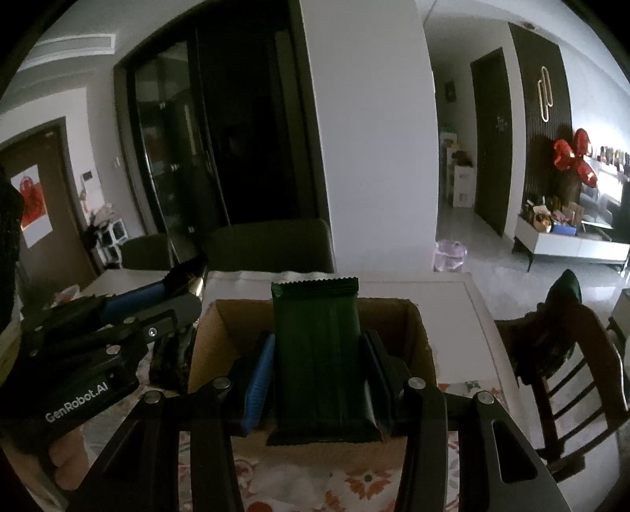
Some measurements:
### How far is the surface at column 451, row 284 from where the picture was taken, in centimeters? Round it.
Approximately 47 centimeters.

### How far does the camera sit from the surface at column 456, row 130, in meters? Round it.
2.80 meters or so.

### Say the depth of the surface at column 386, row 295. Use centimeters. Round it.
48 centimeters, roughly.

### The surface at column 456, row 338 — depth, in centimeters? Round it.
It's roughly 35 centimeters from the lens.

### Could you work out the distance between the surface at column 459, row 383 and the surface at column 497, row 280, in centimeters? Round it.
My estimate is 173 centimeters.

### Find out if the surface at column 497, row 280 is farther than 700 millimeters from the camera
yes

